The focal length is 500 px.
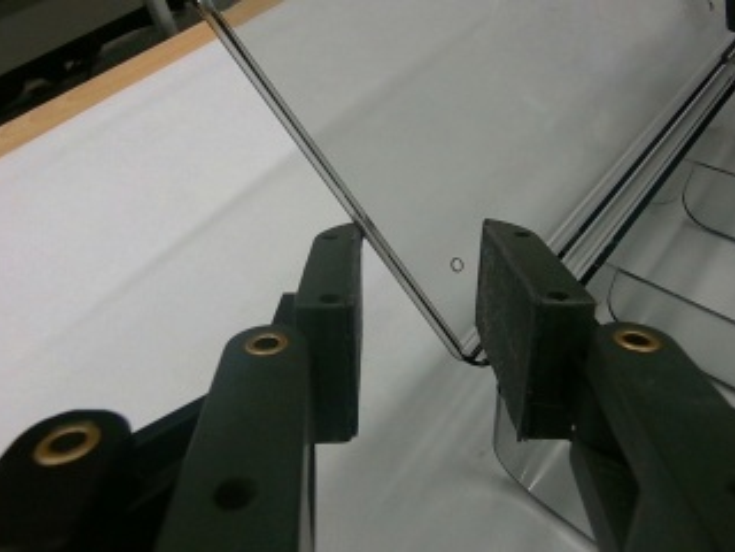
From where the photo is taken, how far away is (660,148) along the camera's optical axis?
143mm

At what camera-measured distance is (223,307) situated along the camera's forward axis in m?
0.185

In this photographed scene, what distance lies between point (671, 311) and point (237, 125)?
0.718ft

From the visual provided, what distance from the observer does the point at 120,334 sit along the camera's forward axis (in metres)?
0.183

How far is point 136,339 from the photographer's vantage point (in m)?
0.181

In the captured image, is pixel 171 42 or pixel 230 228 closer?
pixel 230 228

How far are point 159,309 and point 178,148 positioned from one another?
0.106 m

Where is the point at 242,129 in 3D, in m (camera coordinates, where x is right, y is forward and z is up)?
(-0.065, 0.262, 0.076)

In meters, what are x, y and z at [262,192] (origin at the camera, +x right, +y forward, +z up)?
(-0.047, 0.227, 0.038)

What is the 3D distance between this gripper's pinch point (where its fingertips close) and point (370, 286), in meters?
0.076

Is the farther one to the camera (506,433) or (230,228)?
(230,228)

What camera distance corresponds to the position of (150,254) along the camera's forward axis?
209mm

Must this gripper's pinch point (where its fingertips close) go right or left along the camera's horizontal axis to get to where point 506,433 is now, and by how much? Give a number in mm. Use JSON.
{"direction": "right", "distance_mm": 30}

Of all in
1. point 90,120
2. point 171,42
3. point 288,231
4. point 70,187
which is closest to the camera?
point 288,231

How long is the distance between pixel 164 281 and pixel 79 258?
4.5 centimetres

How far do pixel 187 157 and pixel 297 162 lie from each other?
58 millimetres

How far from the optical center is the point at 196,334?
0.586ft

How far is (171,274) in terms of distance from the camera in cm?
19.9

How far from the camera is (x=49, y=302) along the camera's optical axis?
19.8cm

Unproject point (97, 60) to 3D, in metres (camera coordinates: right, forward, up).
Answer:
(-1.050, 1.974, 0.837)

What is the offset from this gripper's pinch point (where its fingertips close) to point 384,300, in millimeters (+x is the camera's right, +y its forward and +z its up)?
(-3, 70, -13)

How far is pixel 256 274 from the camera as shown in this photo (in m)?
0.194

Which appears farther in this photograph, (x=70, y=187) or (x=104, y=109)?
(x=104, y=109)

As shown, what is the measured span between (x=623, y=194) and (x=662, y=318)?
0.051m

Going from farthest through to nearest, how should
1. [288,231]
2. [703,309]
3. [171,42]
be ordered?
[171,42] > [288,231] > [703,309]

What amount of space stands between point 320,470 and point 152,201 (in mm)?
153

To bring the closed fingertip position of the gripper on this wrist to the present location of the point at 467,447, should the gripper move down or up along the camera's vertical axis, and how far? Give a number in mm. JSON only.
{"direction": "down", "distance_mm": 53}
